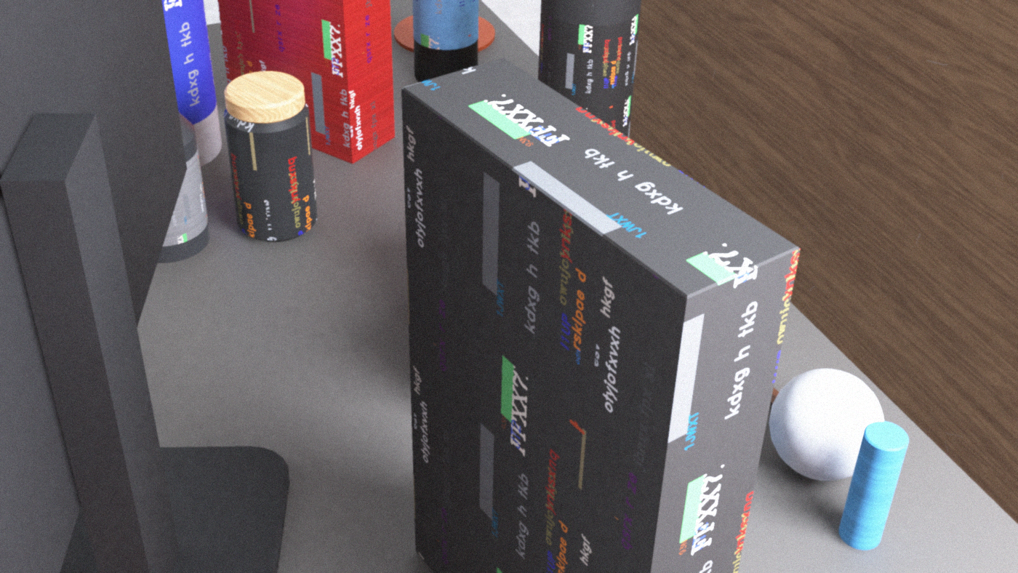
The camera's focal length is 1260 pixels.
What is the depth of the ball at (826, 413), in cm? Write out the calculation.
Real size ≈ 6.5 cm
Edge pixels: (795, 470), (849, 373)
Size in pixels = √((849 − 795)² + (470 − 373)²) = 111 px
Depth = focal length × real size / size in pixels = 1260 × 6.5 / 111 = 73.8 cm
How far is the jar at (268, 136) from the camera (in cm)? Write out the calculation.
Real size ≈ 12.6 cm
Edge pixels: (261, 71), (280, 241)
Size in pixels = √((280 − 261)² + (241 − 71)²) = 171 px
Depth = focal length × real size / size in pixels = 1260 × 12.6 / 171 = 92.8 cm
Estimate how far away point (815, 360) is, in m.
0.855
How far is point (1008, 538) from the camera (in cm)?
72.7
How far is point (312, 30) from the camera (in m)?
1.000
